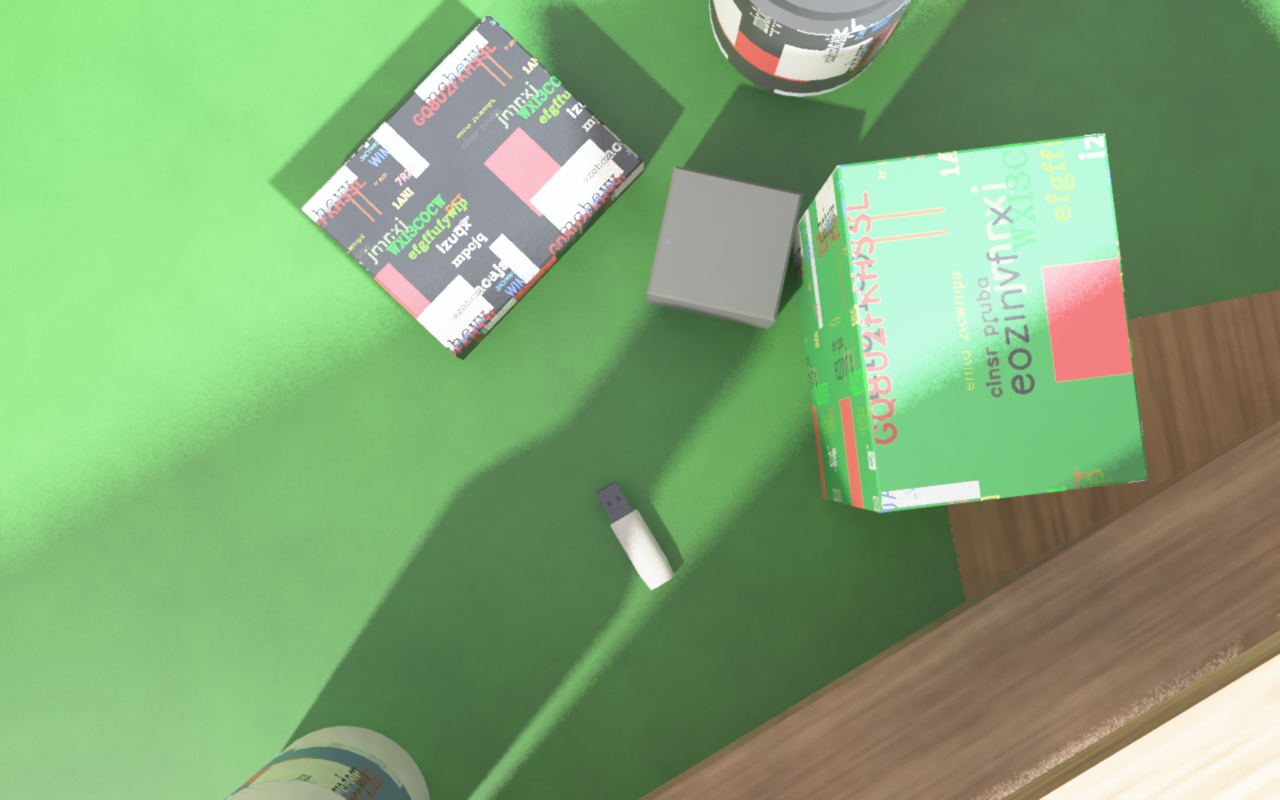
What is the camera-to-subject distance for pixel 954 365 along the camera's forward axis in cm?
53.1

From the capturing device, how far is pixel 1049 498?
69.6cm

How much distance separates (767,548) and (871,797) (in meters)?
0.091

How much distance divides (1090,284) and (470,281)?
0.224 meters

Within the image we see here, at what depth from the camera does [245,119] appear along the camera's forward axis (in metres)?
0.701

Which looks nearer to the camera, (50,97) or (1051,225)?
(1051,225)

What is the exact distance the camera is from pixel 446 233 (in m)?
0.671

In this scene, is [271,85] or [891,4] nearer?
[891,4]

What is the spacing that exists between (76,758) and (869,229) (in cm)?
34.7

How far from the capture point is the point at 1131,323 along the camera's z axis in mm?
698

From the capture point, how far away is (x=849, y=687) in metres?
0.677

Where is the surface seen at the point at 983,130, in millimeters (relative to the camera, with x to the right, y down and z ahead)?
(119, -94, 701)

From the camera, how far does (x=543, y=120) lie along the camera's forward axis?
0.672 metres

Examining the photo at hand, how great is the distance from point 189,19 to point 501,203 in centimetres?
13.3

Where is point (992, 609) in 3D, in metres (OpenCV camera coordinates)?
(0.119, 0.071, 0.678)

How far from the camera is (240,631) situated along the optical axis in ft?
2.283

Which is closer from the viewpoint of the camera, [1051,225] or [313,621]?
[1051,225]

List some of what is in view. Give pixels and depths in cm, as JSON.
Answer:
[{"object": "block", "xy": [723, 247], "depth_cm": 65.6}, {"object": "box", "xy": [475, 187], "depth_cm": 67.2}]
